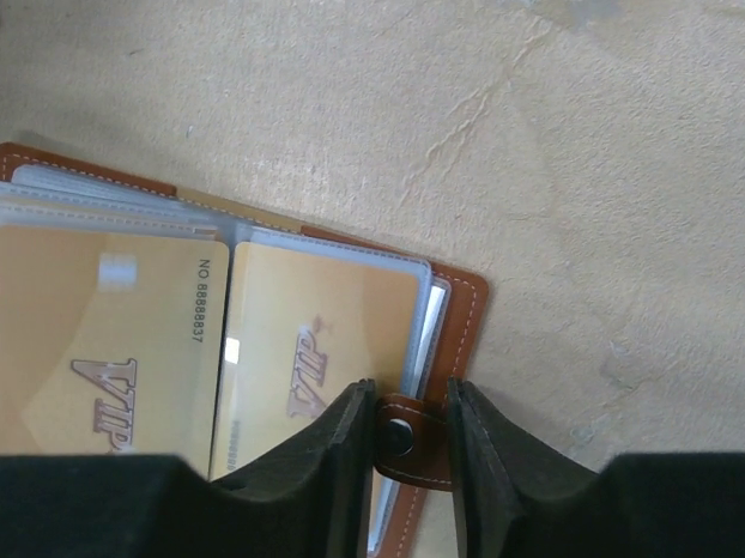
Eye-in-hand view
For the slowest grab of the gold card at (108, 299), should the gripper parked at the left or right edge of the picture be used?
Right
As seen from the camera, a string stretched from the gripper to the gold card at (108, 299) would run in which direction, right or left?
Left
